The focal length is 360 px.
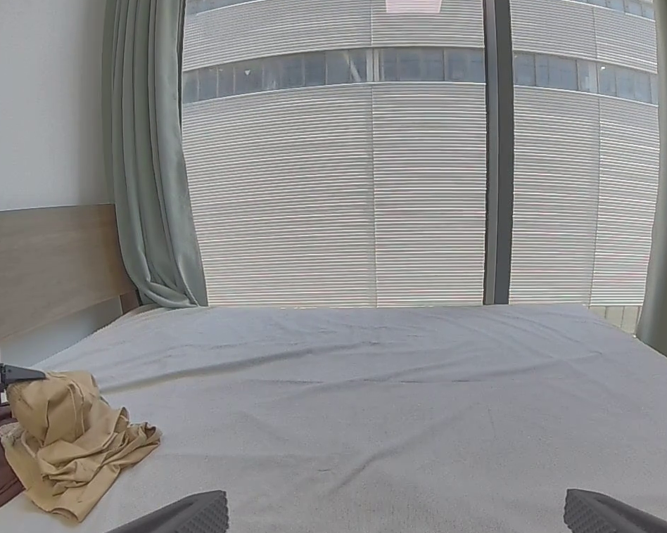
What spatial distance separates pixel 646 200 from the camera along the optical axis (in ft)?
4.120

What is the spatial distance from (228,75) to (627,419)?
1.886m

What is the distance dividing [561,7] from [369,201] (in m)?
1.254

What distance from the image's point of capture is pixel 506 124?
1313 millimetres

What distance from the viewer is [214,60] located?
1.586 metres

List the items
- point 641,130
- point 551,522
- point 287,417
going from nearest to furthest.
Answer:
1. point 551,522
2. point 287,417
3. point 641,130

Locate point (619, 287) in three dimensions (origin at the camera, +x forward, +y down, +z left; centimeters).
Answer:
(132.5, 6.6, -127.3)

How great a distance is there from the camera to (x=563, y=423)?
531 mm

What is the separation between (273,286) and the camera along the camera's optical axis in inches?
66.10

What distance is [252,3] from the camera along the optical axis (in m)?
1.537

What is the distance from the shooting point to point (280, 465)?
0.524 meters

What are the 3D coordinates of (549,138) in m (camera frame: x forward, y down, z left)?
(1.329, -0.563, -0.880)

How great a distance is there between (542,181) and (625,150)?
1.427 ft

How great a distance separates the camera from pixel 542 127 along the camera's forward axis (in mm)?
1330

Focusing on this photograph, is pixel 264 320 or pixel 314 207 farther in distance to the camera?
pixel 314 207

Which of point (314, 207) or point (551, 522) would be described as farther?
point (314, 207)

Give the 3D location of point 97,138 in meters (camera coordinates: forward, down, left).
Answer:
(1.478, -0.579, 1.053)

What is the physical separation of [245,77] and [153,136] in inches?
18.56

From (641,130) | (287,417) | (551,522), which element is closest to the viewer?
(551,522)

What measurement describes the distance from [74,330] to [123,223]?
1.606 feet

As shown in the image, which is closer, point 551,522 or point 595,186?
point 551,522

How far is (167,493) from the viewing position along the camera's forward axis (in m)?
0.472

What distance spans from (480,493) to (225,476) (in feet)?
1.258
